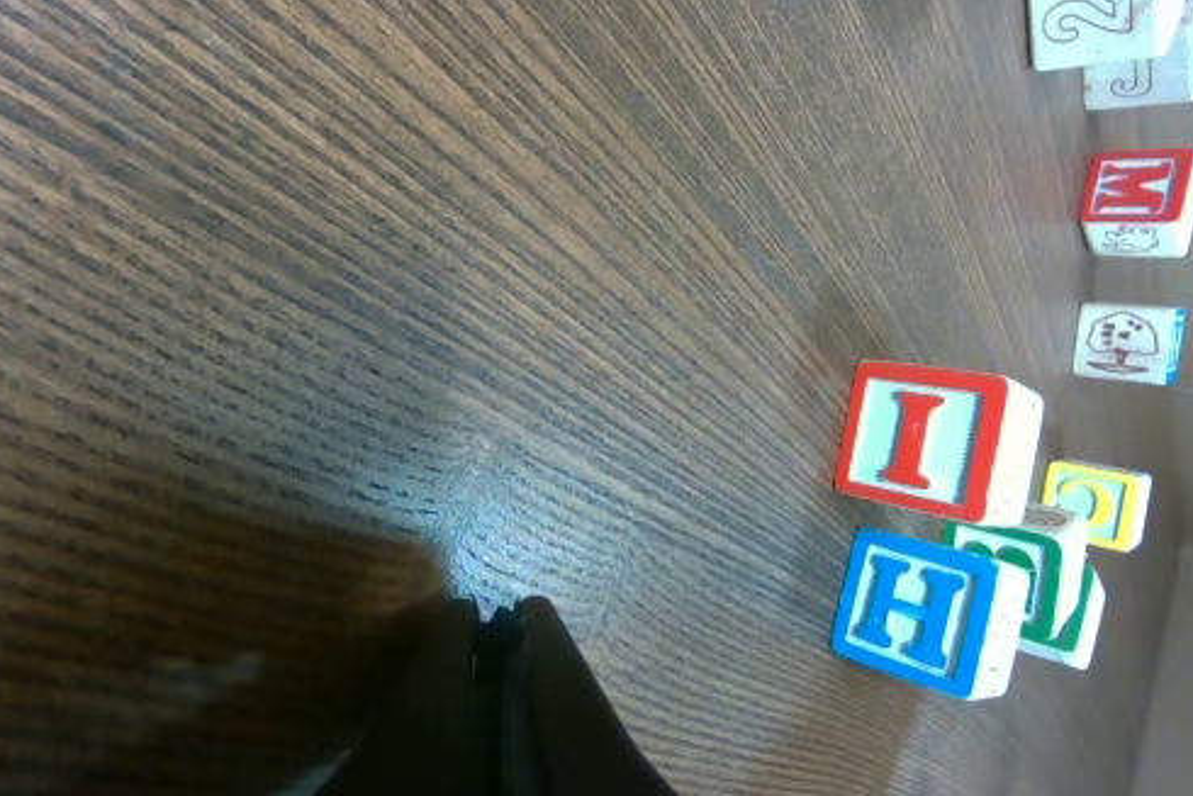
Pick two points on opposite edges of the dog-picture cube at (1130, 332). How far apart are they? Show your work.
Real size ≈ 3.0 cm
Opposite edges: (1125, 382), (1133, 304)
Size in the image = √((1133 − 1125)² + (382 − 304)²) = 78 px
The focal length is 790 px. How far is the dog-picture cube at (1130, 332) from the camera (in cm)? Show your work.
Distance = focal length × real size / size in the image = 790 × 3.0 / 78 = 30.4 cm
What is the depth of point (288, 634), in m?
0.08
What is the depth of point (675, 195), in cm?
11.8
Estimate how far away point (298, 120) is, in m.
0.07
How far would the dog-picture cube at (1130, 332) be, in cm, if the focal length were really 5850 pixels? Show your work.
Distance = focal length × real size / size in the image = 5850 × 3.0 / 78 = 225.0 cm
